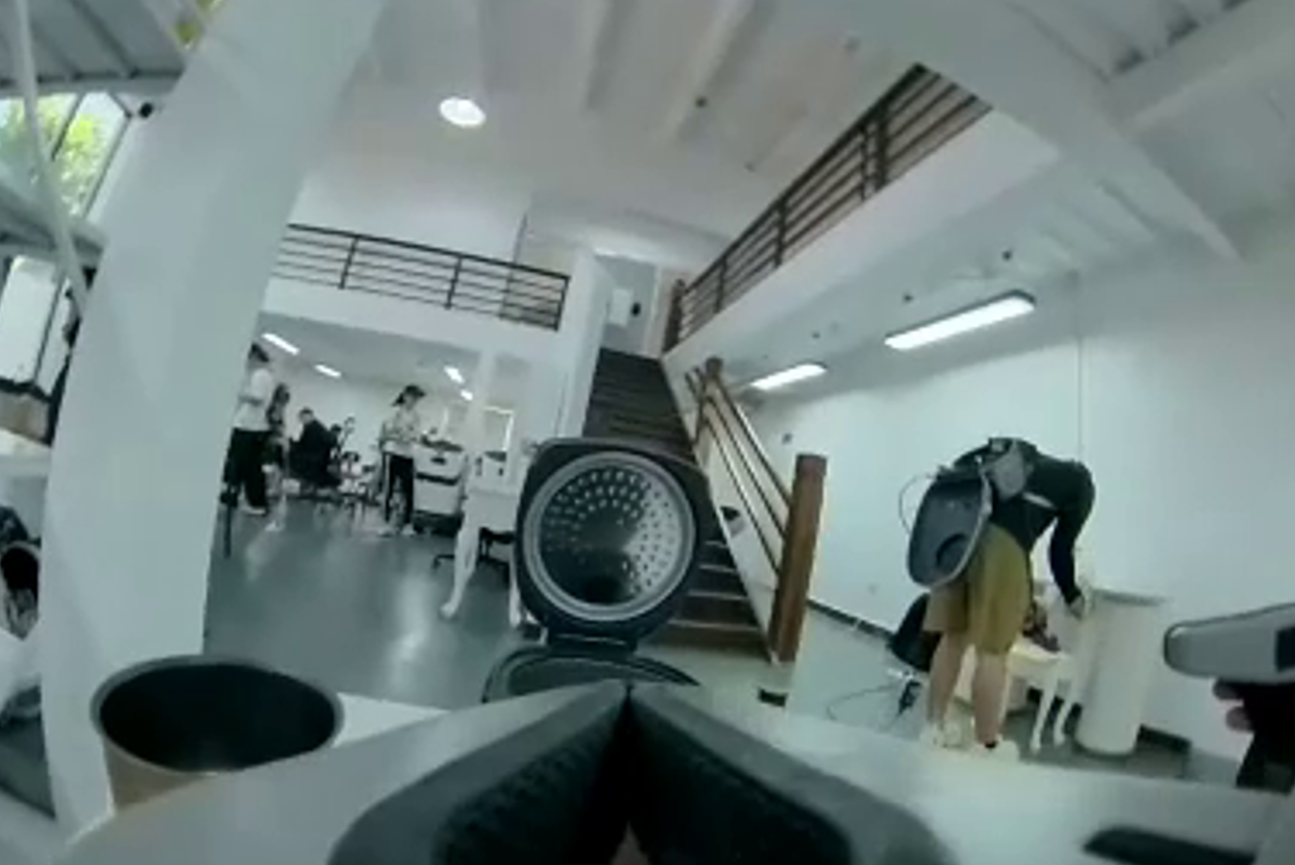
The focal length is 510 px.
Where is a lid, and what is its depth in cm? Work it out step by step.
Location: (607, 553)
Edge pixels: (519, 532), (697, 551)
Span in the image = sqrt((697 - 519)^2 + (551 - 532)^2) = 179 px
Real span: about 24.5 cm
Depth = focal length * real span / span in the image = 510 * 24.5 / 179 = 69.8 cm
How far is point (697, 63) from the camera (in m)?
4.938
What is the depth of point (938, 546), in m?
1.854
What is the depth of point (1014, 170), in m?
1.732
